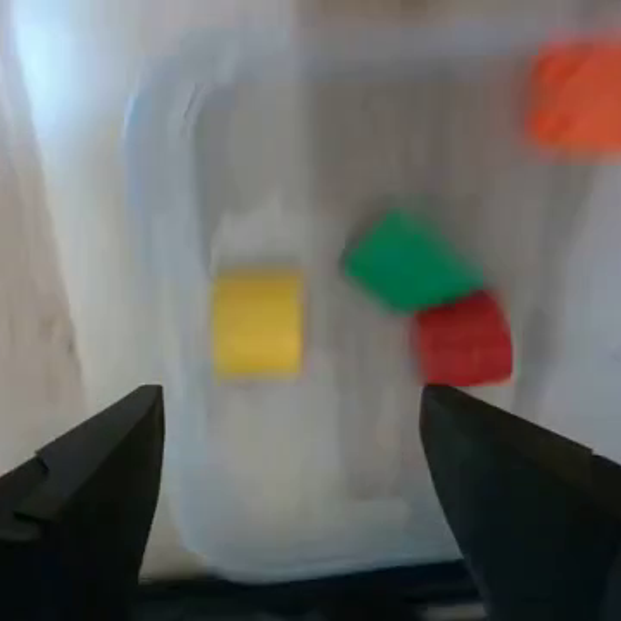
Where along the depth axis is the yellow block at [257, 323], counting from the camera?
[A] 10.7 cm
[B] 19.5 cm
B
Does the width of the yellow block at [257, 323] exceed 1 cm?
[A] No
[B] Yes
B
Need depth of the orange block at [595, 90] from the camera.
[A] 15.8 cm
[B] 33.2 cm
A
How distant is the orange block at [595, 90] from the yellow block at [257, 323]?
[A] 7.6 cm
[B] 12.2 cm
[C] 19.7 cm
B
